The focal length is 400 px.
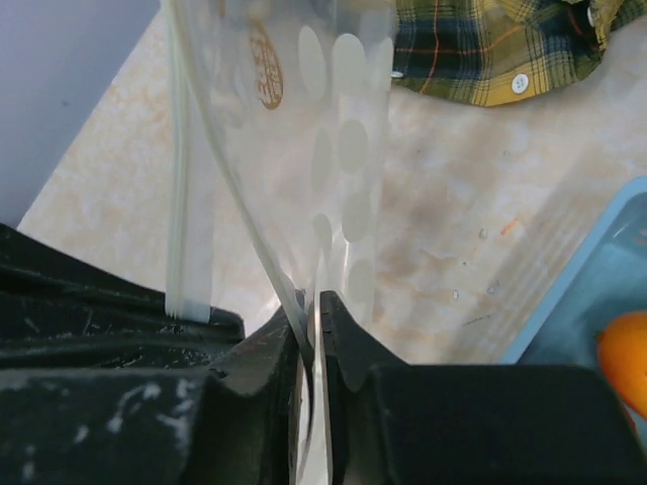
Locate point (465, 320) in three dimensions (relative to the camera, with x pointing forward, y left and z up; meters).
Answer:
(0.271, -0.098, -0.052)

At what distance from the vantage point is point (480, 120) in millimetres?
297

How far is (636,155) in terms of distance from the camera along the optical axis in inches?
9.91

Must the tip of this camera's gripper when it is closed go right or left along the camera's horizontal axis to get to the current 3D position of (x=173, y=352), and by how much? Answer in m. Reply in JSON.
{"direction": "left", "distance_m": 0.040}

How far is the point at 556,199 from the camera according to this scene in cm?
26.5

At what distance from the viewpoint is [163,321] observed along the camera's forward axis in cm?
11.6

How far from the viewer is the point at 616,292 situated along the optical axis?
9.40 inches

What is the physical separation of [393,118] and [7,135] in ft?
1.609

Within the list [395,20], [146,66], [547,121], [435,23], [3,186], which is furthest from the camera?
[3,186]

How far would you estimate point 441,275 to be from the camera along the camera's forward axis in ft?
0.934

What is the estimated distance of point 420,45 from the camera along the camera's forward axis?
0.325 meters

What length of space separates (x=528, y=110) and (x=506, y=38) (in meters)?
0.052

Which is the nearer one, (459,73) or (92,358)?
(92,358)

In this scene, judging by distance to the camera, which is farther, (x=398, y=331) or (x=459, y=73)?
(x=459, y=73)

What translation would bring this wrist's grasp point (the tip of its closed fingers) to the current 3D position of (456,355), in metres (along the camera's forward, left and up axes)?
(0.120, -0.094, -0.054)

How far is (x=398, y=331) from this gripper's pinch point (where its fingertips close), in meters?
0.156

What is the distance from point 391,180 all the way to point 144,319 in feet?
0.789

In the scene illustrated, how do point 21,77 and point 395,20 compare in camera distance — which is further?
point 21,77

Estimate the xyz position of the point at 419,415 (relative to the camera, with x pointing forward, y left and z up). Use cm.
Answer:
(3.4, -0.8, -1.5)

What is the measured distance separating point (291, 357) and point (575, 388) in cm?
7.5

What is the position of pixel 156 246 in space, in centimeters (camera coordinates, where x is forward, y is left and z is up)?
(40.1, 17.0, 0.0)

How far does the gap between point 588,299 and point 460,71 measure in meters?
0.192

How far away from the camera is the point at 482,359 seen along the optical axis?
26.2 centimetres

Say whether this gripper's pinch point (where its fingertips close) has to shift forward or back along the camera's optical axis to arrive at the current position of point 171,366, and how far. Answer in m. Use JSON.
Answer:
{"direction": "back", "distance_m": 0.031}

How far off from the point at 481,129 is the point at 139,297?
26.9 cm

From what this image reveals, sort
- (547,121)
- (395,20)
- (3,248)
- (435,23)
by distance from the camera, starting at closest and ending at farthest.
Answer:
(3,248) < (547,121) < (435,23) < (395,20)

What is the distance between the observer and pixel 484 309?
0.268 m
